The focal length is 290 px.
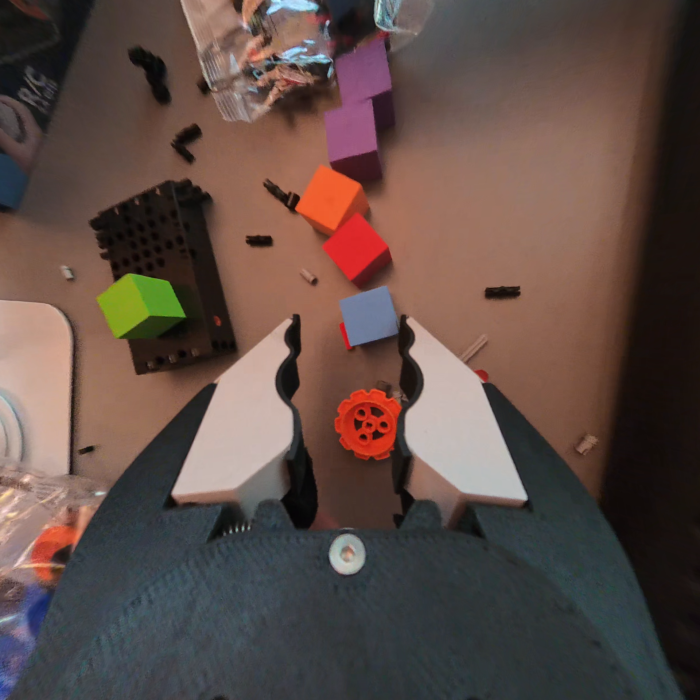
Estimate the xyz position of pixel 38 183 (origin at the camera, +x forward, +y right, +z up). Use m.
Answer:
(0.224, -0.237, 0.127)

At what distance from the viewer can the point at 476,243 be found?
15.7 centimetres

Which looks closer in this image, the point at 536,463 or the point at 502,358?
the point at 536,463

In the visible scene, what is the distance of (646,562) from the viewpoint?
0.427ft

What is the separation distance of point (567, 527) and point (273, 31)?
0.26 metres

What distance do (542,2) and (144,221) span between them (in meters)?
0.24

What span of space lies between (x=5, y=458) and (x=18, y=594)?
93mm

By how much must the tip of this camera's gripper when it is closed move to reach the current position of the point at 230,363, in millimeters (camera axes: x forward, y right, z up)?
(42, -79, -25)

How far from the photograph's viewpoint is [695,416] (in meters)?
0.12

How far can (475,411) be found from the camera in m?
0.08

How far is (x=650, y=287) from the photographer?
5.15 inches

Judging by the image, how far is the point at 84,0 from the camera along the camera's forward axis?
19.9 centimetres

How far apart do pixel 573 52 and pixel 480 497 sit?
0.692ft

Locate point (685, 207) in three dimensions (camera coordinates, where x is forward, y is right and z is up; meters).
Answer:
(0.123, 0.141, 0.060)

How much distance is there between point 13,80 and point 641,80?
0.36 metres

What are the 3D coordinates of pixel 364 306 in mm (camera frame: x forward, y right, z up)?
(147, 7, 22)

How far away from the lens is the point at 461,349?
162 mm

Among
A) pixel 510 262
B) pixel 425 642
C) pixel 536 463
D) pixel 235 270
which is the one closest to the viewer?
pixel 425 642

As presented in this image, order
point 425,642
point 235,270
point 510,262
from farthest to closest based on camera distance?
point 235,270, point 510,262, point 425,642

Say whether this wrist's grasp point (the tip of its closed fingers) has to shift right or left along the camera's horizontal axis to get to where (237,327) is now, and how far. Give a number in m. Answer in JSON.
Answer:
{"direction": "left", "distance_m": 0.074}

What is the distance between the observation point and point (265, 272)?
18.6 cm

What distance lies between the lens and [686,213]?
12.3cm

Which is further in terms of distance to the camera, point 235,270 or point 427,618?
point 235,270

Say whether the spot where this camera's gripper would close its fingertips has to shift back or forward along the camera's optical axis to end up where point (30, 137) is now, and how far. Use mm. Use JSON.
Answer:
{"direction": "forward", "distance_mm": 62}

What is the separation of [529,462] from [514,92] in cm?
18.3

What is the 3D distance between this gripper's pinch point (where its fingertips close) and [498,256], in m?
0.09
